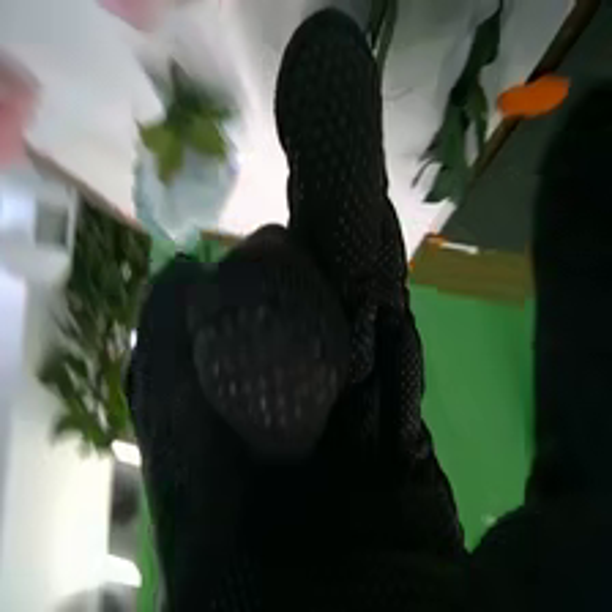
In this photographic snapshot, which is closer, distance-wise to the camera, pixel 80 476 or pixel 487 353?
pixel 487 353

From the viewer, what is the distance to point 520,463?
3.747 ft

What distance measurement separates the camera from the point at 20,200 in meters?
2.204

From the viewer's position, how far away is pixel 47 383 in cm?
236.8

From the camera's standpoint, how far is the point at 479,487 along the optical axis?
3.732 feet

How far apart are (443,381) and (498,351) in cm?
22.2

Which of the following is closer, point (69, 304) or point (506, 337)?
point (506, 337)

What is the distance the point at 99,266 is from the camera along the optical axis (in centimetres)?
252.9

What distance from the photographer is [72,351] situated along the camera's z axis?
8.127ft

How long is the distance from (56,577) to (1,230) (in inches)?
63.65

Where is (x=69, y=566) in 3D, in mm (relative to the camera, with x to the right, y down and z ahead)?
(-2073, 1283, 2651)

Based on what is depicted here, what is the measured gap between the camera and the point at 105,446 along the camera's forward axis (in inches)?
105.94

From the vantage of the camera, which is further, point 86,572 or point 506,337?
point 86,572

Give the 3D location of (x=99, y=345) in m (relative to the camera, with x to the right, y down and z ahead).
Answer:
(-1.769, 0.199, 2.590)

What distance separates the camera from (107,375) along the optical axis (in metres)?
2.670

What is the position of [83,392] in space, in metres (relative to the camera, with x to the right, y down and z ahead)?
(-1.881, 0.414, 2.551)

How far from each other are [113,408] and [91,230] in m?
0.883

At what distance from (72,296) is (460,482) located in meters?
2.800

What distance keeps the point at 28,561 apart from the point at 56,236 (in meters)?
1.406

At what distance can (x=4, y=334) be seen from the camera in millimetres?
2198

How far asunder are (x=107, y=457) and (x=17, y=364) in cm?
81.7
